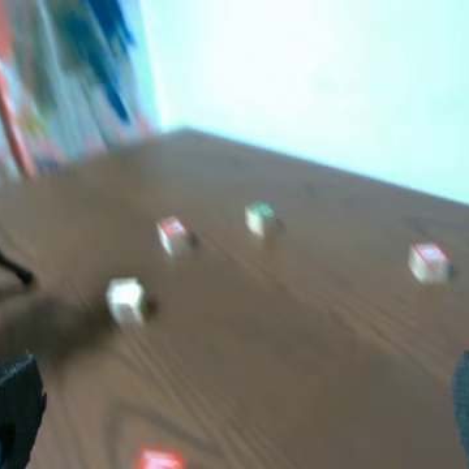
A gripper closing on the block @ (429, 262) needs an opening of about 0.045 m.
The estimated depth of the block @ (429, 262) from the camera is 0.480 m.
